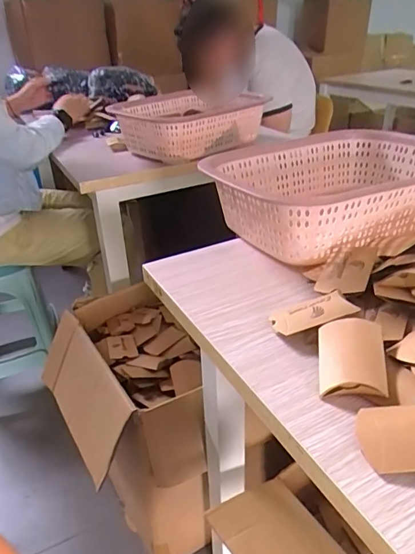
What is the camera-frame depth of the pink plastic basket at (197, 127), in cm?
115.5
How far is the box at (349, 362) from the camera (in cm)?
40.8
